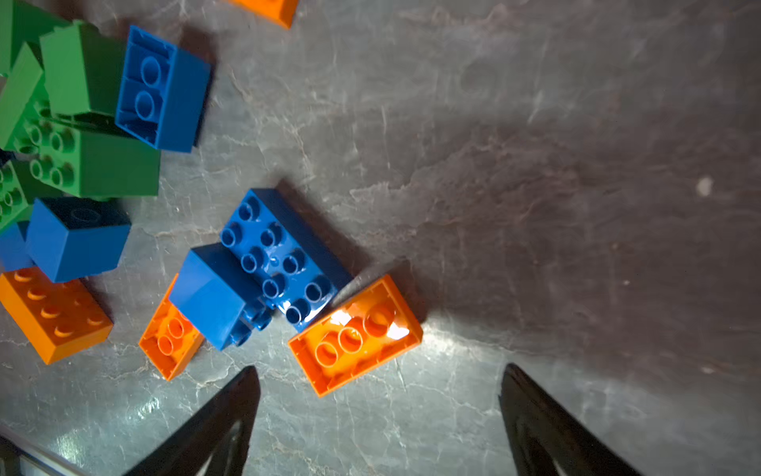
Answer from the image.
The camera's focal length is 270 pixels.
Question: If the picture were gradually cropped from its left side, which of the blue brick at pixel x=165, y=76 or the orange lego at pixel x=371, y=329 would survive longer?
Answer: the orange lego

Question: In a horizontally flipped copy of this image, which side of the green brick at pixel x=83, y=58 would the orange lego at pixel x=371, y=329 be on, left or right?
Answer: left

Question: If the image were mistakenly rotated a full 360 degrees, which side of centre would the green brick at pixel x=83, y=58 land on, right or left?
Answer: left

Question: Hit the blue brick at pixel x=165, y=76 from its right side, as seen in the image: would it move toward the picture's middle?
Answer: no

